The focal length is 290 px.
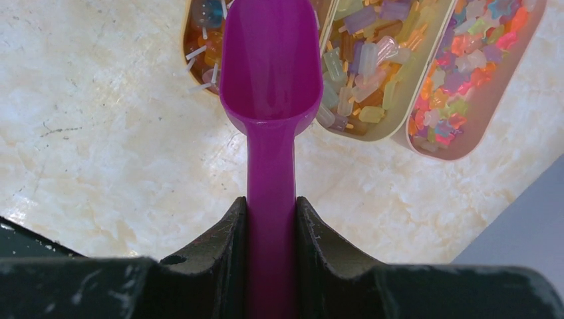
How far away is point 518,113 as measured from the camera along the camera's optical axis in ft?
1.17

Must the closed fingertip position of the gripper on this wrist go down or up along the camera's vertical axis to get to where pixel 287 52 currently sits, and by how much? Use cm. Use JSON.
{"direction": "up", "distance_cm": 7.1}

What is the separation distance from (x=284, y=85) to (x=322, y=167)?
7.59 inches

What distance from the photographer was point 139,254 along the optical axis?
295 millimetres

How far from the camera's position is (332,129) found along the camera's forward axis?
0.865ft

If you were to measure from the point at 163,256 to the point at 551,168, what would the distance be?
52.6 cm

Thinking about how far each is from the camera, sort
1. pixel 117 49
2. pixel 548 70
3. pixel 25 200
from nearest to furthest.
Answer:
pixel 117 49 → pixel 25 200 → pixel 548 70

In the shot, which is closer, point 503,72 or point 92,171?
point 92,171

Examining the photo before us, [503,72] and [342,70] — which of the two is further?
[503,72]

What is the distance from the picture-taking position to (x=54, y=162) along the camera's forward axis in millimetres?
247

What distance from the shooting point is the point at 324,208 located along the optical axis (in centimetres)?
33.2

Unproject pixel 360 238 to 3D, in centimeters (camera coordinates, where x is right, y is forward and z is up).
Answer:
(9.8, 36.2, -9.7)

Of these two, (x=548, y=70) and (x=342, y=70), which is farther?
(x=548, y=70)

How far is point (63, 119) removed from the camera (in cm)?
23.8

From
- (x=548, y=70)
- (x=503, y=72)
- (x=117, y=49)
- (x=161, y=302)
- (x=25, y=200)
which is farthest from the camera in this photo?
(x=548, y=70)

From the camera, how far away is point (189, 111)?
0.855 ft

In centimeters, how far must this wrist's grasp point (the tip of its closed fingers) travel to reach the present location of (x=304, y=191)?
17.3

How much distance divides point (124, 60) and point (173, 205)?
0.14 metres

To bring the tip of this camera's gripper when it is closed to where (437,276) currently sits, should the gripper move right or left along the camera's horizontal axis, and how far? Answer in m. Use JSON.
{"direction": "right", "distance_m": 0.022}

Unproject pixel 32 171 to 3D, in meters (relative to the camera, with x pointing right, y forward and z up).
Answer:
(-0.215, 0.245, -0.009)

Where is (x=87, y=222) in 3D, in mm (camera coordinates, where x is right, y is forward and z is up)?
(-185, 271, -58)

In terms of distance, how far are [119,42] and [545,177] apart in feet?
1.81

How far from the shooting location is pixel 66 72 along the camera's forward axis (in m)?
0.23

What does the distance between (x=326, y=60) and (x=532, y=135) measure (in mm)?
323

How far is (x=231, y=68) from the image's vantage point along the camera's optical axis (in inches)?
5.16

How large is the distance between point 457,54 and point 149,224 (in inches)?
13.81

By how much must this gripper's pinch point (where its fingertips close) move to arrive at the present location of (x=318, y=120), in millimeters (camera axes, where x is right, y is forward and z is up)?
(38, 118, 58)
